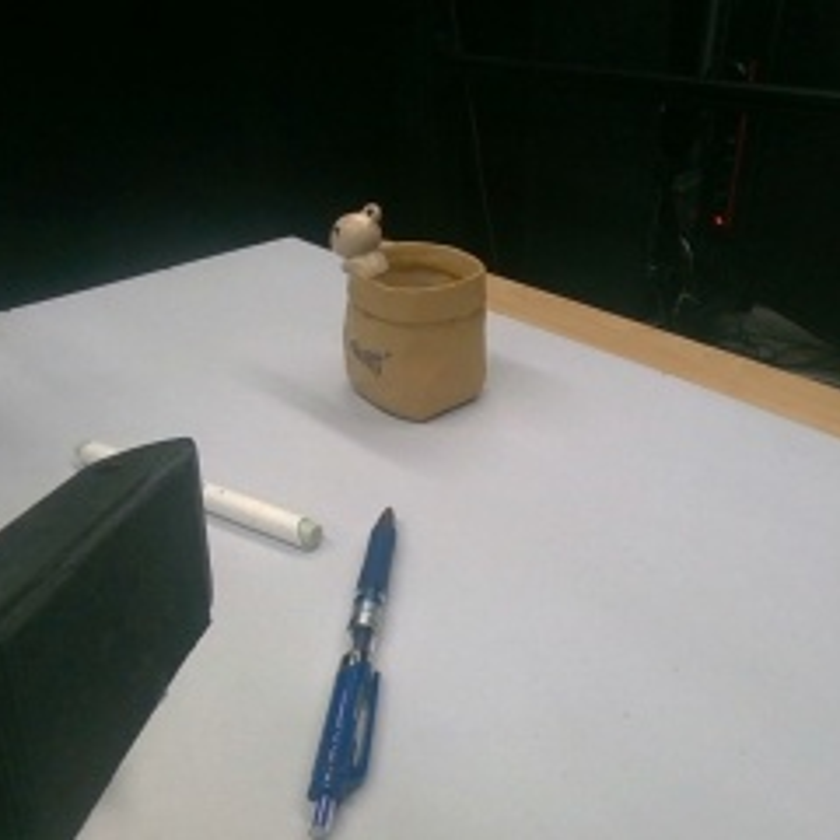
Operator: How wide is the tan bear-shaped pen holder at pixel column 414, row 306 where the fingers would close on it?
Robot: 2.9 in
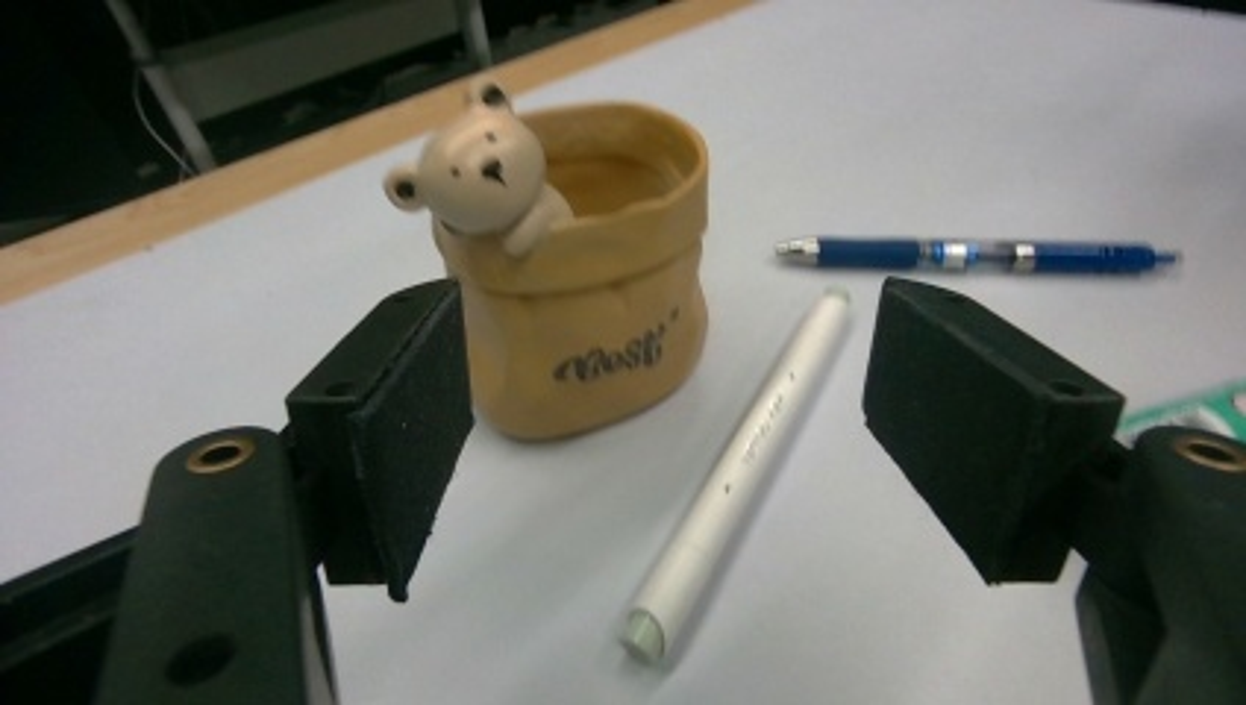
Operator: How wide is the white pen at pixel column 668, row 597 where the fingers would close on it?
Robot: 0.6 in
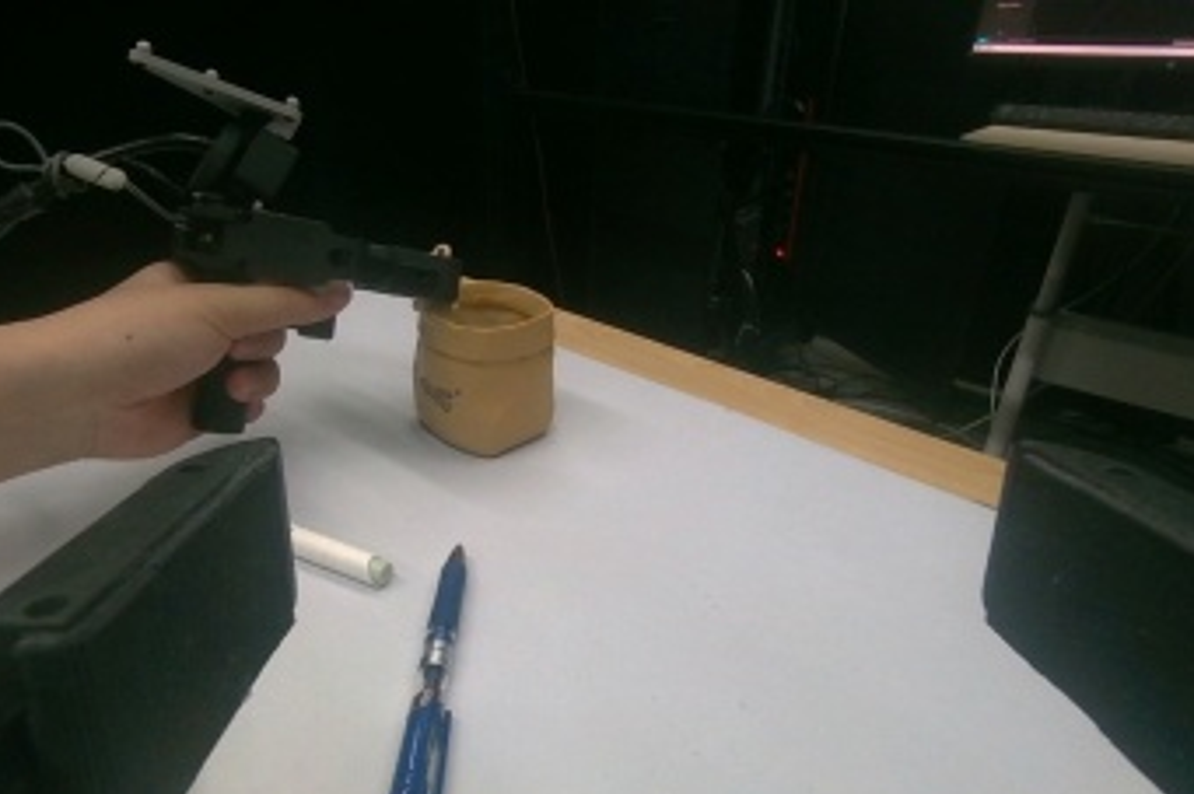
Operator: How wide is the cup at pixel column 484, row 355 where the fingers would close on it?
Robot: 3.0 in
